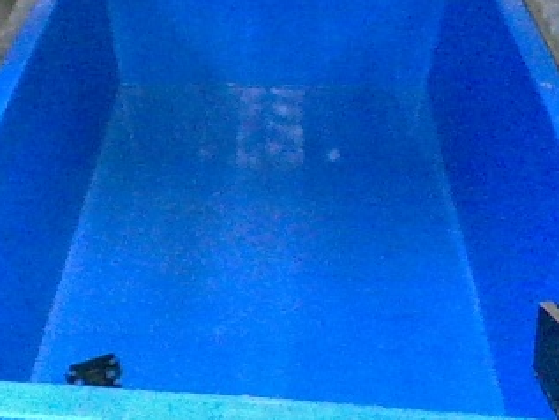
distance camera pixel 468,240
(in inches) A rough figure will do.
About 23 in.
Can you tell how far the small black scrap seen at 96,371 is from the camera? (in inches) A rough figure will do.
About 19 in.
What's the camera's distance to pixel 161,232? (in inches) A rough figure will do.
About 23 in.
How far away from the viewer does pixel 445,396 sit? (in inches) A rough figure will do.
About 19 in.
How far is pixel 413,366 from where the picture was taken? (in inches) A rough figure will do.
About 20 in.
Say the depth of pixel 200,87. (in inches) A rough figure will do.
About 30 in.
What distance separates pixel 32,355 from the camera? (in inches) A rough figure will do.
About 19 in.
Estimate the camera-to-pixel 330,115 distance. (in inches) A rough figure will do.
About 29 in.
